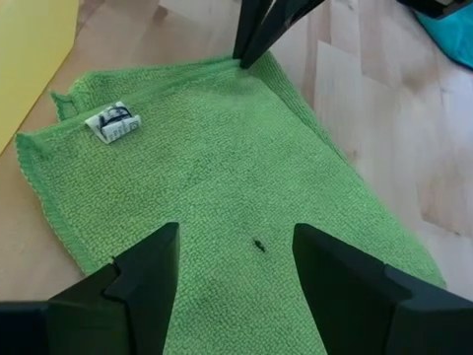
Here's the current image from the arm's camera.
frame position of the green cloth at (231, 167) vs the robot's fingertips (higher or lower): higher
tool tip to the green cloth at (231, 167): 70 mm
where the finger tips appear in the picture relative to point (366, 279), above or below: above
